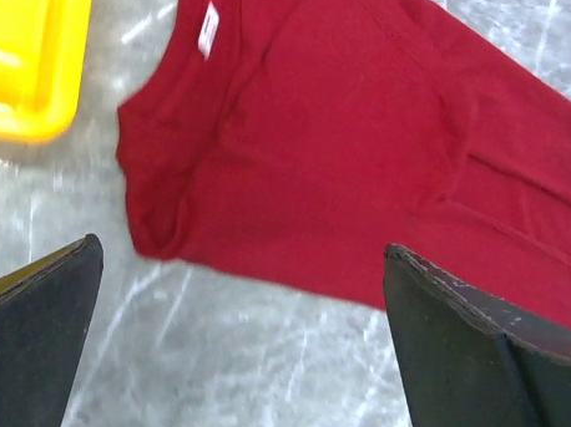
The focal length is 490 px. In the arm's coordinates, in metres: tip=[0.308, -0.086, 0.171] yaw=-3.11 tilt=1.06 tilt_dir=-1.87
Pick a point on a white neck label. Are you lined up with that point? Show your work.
White neck label: at (210, 20)
Spot straight below the gripper: (117, 243)
Offset right in the picture ≈ 0.047 m
Offset up in the picture ≈ 0.140 m
Picture right, in the arm's axes = (cos(yaw), sin(yaw)) = (cos(-3.11), sin(-3.11)) = (-1.000, -0.032)
Picture up, in the arm's axes = (-sin(yaw), cos(yaw)) = (0.032, -1.000)
Move = offset right × picture right + offset up × picture up = 0.047 × (-1.000, -0.032) + 0.140 × (0.032, -1.000) = (-0.043, -0.142) m
Goal = tip + move = (0.308, -0.086) + (-0.043, -0.142) = (0.265, -0.228) m
Length of the move = √((-0.043)² + (-0.142)²) = 0.148 m
Lined up (within 0.02 m)? 0.148 ≥ 0.02, so no
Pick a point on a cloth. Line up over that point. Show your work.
Cloth: at (321, 120)
Spot straight below the gripper: (117, 243)
Offset right in the picture ≈ 0.135 m
Offset up in the picture ≈ 0.087 m
Picture right, in the arm's axes = (cos(yaw), sin(yaw)) = (cos(-3.11), sin(-3.11)) = (-1.000, -0.032)
Picture up, in the arm's axes = (-sin(yaw), cos(yaw)) = (0.032, -1.000)
Move = offset right × picture right + offset up × picture up = 0.135 × (-1.000, -0.032) + 0.087 × (0.032, -1.000) = (-0.132, -0.091) m
Goal = tip + move = (0.308, -0.086) + (-0.132, -0.091) = (0.176, -0.177) m
Length of the move = √((-0.132)² + (-0.091)²) = 0.160 m
Lined up before moving (within 0.02 m)? 0.160 ≥ 0.02, so no
